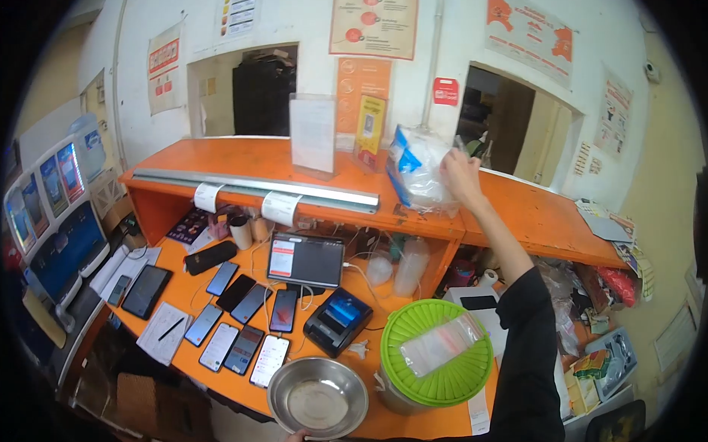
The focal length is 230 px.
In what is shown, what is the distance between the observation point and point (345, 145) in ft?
2.467

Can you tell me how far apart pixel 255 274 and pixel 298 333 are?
314 millimetres

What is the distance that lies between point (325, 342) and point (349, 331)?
7.2 cm

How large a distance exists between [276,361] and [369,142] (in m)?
0.680

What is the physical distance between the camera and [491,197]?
25.75 inches

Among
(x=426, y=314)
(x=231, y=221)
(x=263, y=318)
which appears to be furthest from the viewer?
(x=231, y=221)

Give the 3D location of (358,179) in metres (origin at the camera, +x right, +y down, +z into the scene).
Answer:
(0.013, -0.112, 0.615)

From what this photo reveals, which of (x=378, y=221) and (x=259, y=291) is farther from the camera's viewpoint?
(x=259, y=291)

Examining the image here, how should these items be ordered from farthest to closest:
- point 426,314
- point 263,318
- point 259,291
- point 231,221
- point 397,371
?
point 231,221, point 259,291, point 263,318, point 426,314, point 397,371

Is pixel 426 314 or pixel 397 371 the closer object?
pixel 397 371

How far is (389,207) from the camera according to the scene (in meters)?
0.503

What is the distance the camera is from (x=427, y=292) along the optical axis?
65.2 centimetres

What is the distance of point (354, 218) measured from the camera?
0.479 metres

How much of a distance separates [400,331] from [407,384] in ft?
0.391

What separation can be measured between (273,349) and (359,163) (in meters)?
0.611

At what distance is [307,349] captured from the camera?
0.584 metres

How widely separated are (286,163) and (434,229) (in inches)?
18.15

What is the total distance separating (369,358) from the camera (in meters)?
0.581

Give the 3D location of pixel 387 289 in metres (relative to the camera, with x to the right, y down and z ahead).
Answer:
(0.118, 0.243, 0.798)

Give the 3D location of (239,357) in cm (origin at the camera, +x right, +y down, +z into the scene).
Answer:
(-33.4, 39.2, 52.4)

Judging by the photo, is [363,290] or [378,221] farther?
[363,290]

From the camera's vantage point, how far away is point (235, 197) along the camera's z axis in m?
0.518

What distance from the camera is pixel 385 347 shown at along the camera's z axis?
1.274 feet
